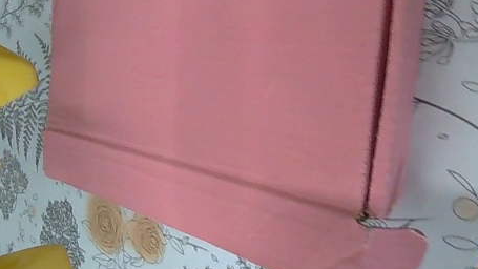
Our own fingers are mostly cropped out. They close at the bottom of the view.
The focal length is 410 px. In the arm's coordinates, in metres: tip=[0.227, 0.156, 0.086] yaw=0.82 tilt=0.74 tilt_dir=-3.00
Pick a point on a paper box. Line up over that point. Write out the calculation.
Paper box: at (239, 3)
Going straight down, the gripper lands at: (354, 218)
Error right in the image: about -0.045 m
Error up in the image: about 0.074 m
Image right, in the arm's axes = (cos(yaw), sin(yaw)) = (cos(0.82), sin(0.82)) = (0.682, 0.731)
Image up, in the arm's axes = (-sin(yaw), cos(yaw)) = (-0.731, 0.682)
Move = error right * image right + error up * image up = -0.045 * (0.682, 0.731) + 0.074 * (-0.731, 0.682) = (-0.085, 0.018) m
New position = tip + move = (0.227, 0.156) + (-0.085, 0.018) = (0.142, 0.174) m
Distance to move = sqrt((-0.085)^2 + 0.018^2) = 0.087 m
Lined up already (within 0.02 m)? 0.087 >= 0.02, so no
